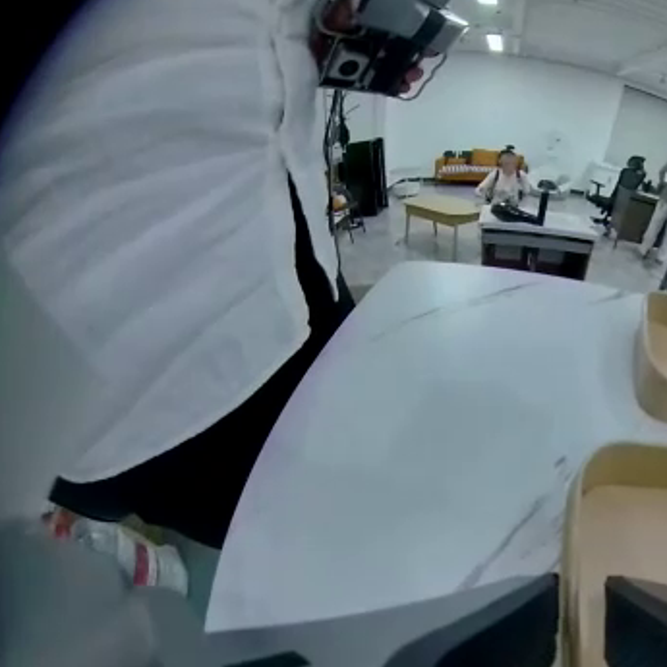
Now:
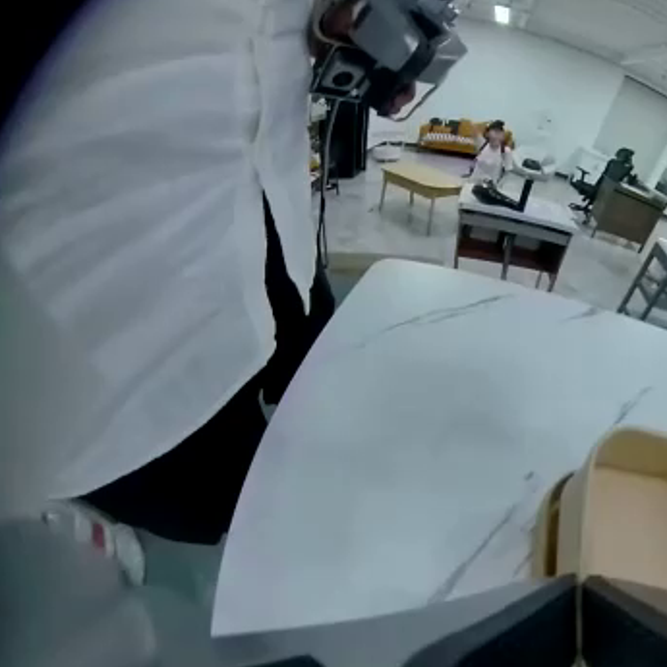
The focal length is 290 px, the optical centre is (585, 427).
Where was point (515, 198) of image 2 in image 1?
[533, 213]
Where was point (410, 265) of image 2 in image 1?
[430, 265]
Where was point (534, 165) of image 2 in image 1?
[549, 185]
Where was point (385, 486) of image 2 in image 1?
[395, 478]
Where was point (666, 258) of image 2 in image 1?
out of view
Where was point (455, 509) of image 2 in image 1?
[473, 502]
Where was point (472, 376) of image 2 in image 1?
[493, 361]
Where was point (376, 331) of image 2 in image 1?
[392, 326]
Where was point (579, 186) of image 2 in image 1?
[595, 200]
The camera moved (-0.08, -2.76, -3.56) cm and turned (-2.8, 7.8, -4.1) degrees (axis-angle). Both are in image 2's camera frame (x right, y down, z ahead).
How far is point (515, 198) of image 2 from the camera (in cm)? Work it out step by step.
In image 1: (533, 213)
Lens distortion: too large to triangulate
Estimated depth: about 120.0 cm
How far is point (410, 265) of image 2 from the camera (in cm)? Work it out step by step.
In image 1: (430, 265)
Lens distortion: too large to triangulate
Estimated depth: about 32.1 cm
